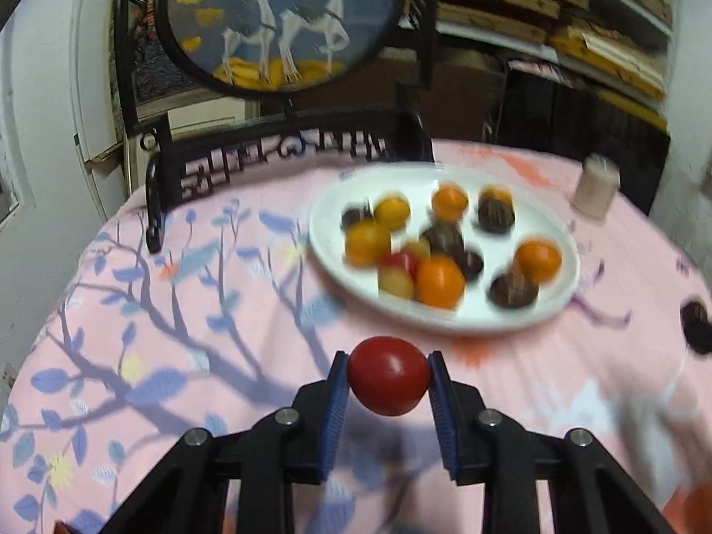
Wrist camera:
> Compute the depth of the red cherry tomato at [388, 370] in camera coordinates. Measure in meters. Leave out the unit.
0.10
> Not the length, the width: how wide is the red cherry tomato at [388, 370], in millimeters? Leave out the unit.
31
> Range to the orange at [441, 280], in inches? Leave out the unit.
8
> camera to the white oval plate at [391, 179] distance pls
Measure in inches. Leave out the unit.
14
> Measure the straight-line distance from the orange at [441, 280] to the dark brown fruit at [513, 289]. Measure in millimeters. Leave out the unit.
61
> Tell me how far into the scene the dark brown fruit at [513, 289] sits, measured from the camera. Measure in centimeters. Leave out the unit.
22
